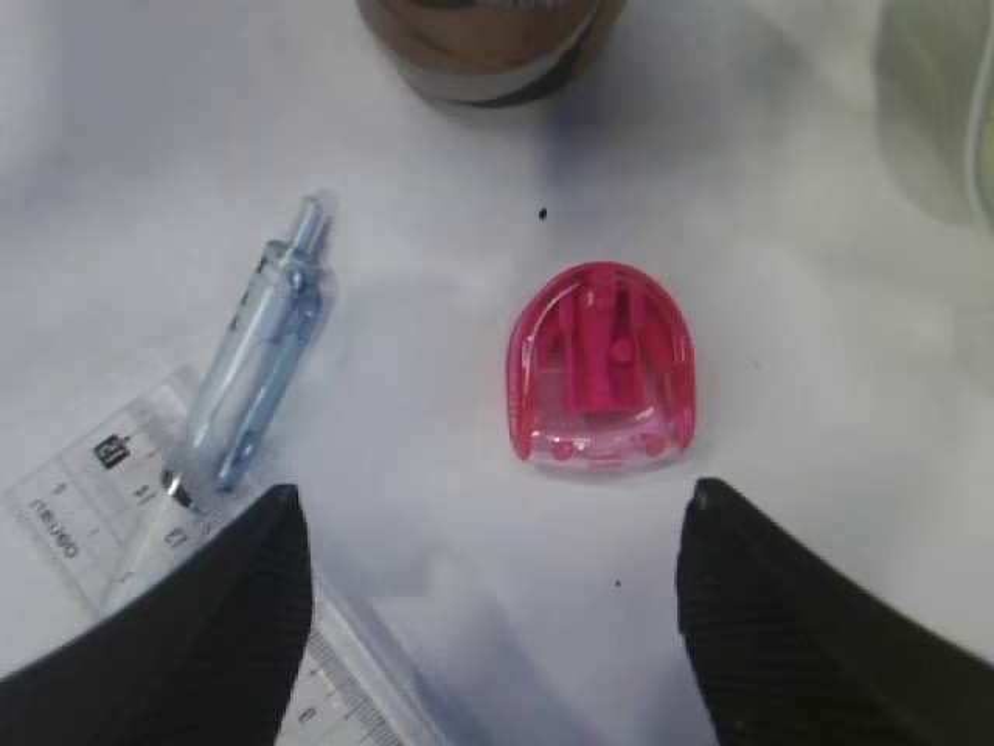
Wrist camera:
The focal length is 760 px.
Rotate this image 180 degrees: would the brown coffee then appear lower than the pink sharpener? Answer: yes
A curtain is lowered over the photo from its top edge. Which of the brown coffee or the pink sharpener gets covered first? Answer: the brown coffee
